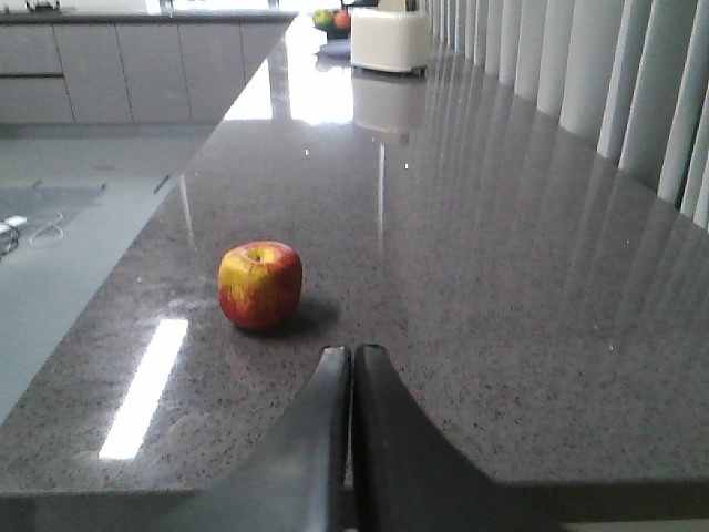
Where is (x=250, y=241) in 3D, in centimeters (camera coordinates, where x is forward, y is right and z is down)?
(63.1, -12.0, -0.6)

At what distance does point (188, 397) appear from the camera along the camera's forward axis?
15.45 inches

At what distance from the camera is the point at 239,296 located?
44.8 cm

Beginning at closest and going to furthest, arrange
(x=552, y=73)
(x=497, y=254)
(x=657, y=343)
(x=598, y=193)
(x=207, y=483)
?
(x=207, y=483) < (x=657, y=343) < (x=497, y=254) < (x=598, y=193) < (x=552, y=73)

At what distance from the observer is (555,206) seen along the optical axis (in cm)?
72.8

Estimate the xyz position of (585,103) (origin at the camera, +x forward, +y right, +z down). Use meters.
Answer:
(1.022, 0.427, -0.264)

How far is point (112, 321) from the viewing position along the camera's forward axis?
0.481 m

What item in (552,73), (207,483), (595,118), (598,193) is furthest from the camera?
(552,73)

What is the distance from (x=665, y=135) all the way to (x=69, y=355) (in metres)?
0.811

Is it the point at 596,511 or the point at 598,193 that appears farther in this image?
the point at 598,193

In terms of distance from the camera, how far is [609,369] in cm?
43.1

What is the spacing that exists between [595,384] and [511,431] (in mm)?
90

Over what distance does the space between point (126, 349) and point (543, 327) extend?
35.1 centimetres

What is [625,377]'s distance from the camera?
423 mm

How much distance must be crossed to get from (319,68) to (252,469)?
180.6cm

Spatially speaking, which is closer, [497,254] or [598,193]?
[497,254]

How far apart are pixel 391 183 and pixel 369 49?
99.0 centimetres

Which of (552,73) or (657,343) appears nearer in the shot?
(657,343)

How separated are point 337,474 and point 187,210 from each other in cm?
69.2

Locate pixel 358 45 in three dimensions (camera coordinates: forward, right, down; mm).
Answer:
(1685, 11, -613)

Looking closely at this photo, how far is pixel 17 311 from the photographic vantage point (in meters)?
2.095

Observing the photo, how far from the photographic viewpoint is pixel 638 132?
0.821 metres

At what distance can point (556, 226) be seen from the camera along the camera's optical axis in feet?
2.202
